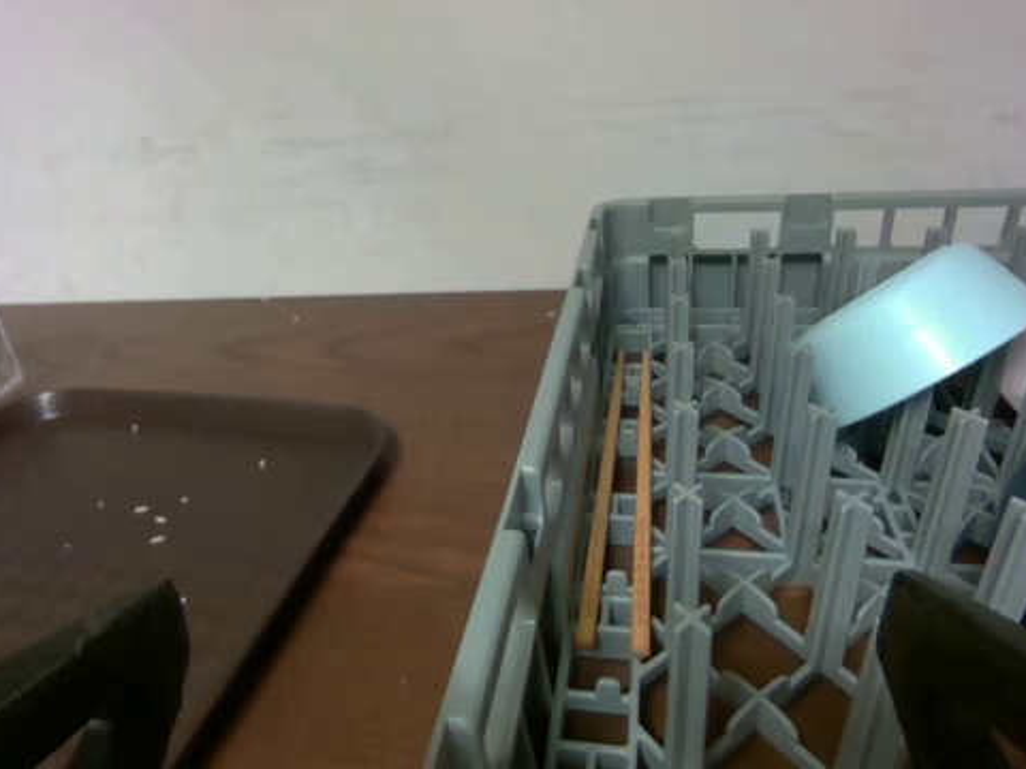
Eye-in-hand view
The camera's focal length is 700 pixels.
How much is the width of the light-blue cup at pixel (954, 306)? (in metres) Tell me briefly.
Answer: Side to side, the width of the light-blue cup at pixel (954, 306) is about 0.052 meters.
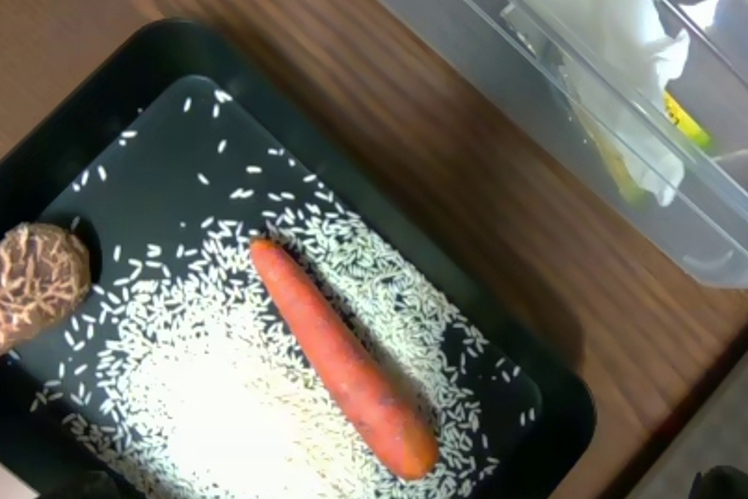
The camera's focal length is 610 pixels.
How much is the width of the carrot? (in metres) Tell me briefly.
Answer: Side to side, the width of the carrot is about 0.023 meters.
